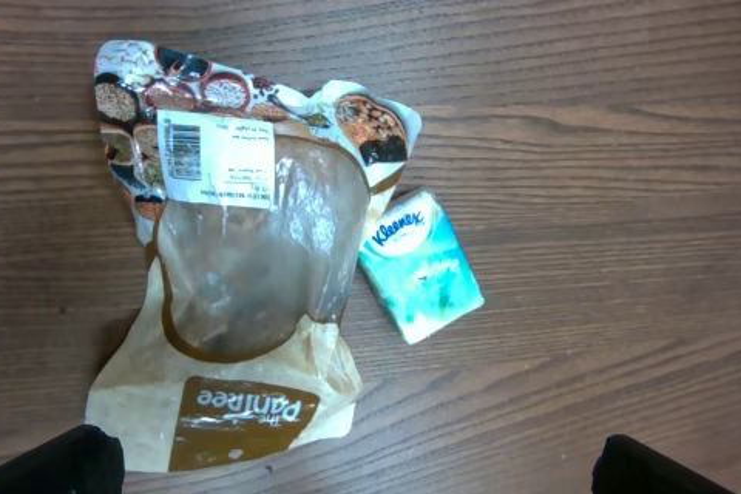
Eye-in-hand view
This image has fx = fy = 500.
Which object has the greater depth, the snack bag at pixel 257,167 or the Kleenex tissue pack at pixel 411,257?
the Kleenex tissue pack
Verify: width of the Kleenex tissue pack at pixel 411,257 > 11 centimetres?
nope
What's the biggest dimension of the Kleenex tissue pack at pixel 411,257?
7.3 centimetres
